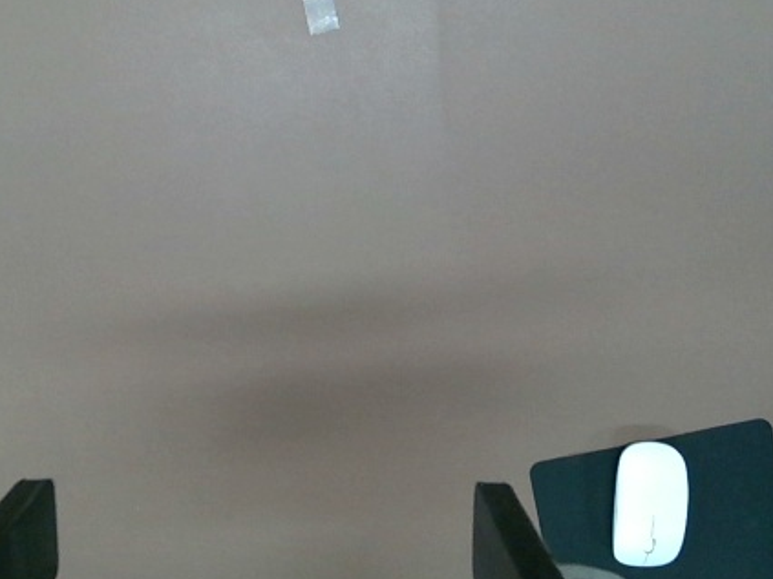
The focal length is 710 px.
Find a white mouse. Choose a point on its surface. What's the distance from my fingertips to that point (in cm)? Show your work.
Where the fingertips would meet: at (266, 498), depth: about 16.4 cm
White mouse: at (653, 470), depth: about 58.6 cm
Ahead = object depth - fingertip depth = 58.6 - 16.4 = 42.2 cm
Right of the fingertips: about 29.5 cm
Down from the fingertips: about 13.7 cm
Total distance = sqrt(ahead^2 + right^2 + down^2) = sqrt(42.2^2 + 29.5^2 + 13.7^2) = 53.3 cm
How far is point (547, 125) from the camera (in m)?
0.569
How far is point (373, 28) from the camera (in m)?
0.563
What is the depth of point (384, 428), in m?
0.617
